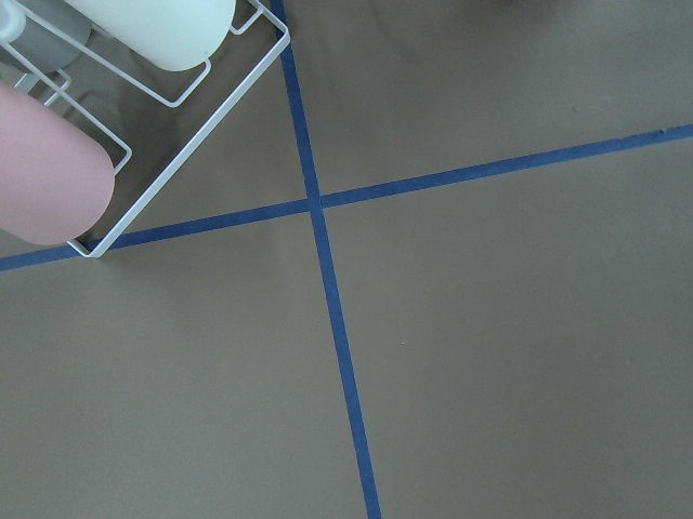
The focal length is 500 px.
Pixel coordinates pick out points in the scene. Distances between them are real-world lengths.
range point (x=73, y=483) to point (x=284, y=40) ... 15 inches
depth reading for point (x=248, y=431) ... 15 inches
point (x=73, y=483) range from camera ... 15 inches
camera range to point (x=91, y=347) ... 15 inches
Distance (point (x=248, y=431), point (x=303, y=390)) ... 2 inches
